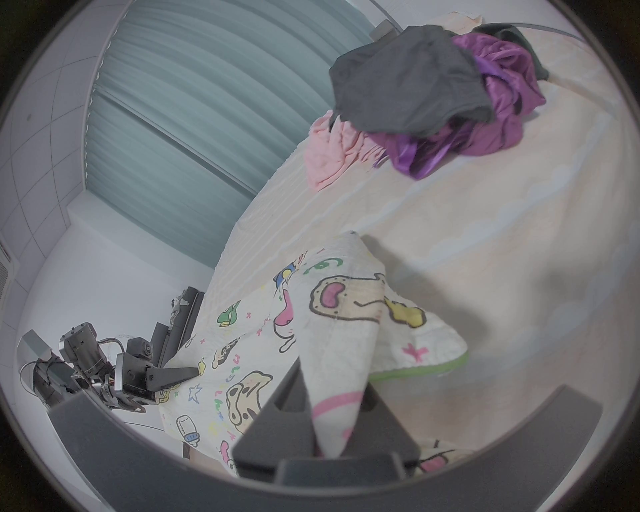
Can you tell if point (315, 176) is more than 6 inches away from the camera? Yes.
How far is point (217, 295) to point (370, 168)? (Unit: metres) 0.688 metres.
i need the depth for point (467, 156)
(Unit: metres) 0.117 metres.
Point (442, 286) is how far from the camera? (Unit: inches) 3.9 inches.
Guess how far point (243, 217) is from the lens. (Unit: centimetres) 122.7 centimetres.
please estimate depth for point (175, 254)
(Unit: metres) 2.044 metres.
